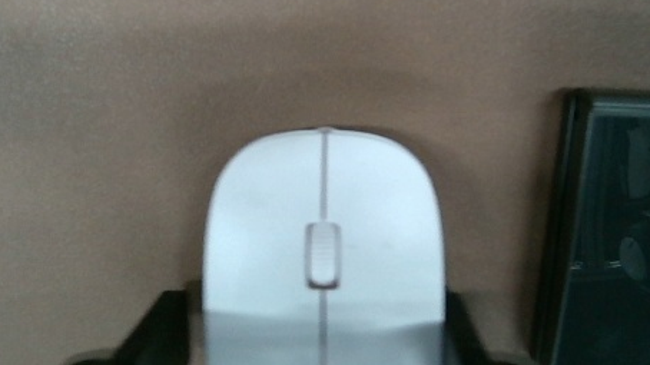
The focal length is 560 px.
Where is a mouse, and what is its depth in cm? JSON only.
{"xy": [322, 305], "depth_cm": 12.1}
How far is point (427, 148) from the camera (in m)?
0.138
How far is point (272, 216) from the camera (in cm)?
12.1
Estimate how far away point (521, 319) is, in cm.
14.8
